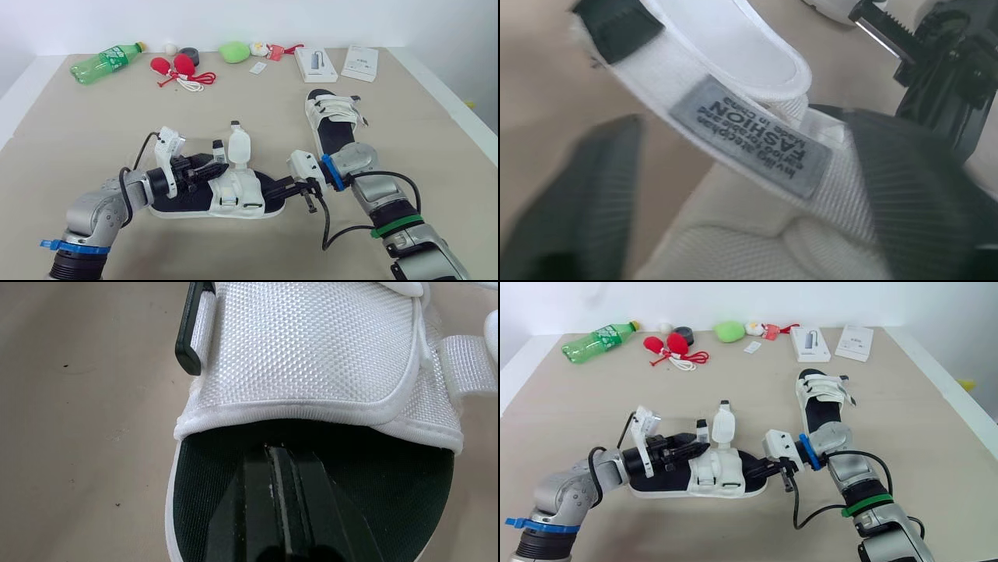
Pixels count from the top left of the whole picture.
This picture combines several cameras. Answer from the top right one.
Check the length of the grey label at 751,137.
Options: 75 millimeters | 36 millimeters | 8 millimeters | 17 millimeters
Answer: 36 millimeters
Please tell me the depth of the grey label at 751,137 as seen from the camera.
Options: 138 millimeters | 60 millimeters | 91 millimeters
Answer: 91 millimeters
